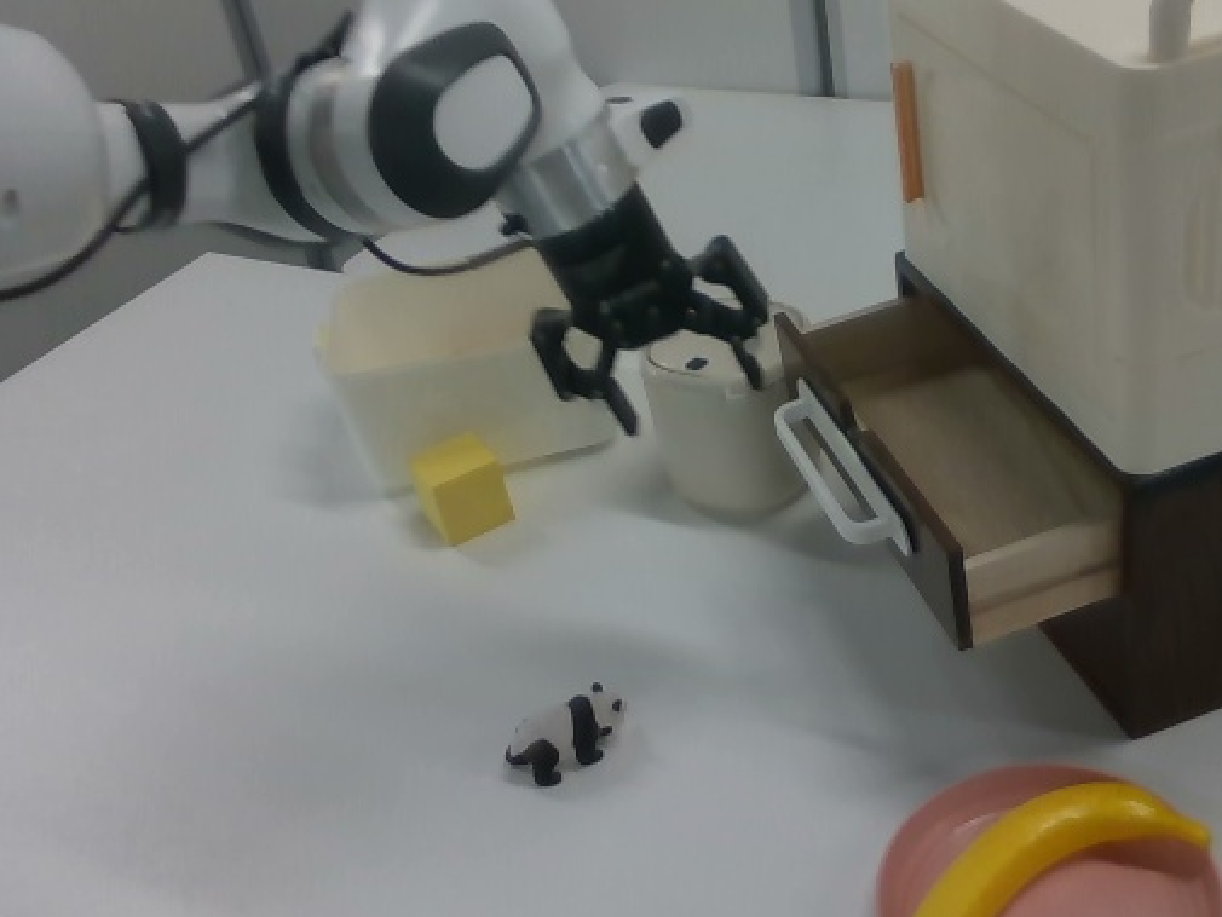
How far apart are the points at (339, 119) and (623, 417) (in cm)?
30.3
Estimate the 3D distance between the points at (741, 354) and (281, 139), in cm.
31.5
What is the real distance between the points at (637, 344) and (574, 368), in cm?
5.6
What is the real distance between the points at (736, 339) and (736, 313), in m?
0.020
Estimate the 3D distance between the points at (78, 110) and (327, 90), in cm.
17.8
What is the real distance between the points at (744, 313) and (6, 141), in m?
0.464
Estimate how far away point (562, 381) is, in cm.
95.0
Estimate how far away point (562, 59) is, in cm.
81.8
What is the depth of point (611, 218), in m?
0.868
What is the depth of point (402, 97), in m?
0.724
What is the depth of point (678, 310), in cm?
91.7
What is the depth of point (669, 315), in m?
0.917
